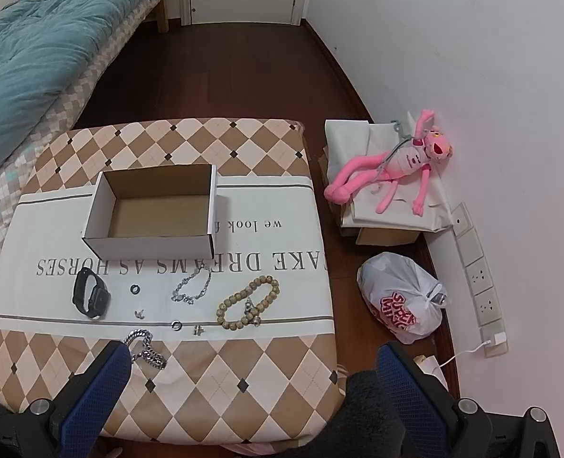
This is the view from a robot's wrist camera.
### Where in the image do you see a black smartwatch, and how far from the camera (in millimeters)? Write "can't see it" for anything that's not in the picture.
(x=90, y=298), 320 millimetres

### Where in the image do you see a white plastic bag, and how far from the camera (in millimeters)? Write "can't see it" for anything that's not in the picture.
(x=402, y=297), 728 millimetres

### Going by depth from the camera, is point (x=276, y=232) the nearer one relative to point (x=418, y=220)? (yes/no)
Yes

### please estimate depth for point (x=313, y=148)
1212 millimetres

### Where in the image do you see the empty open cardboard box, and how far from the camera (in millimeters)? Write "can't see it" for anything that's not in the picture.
(x=156, y=212), 432 millimetres

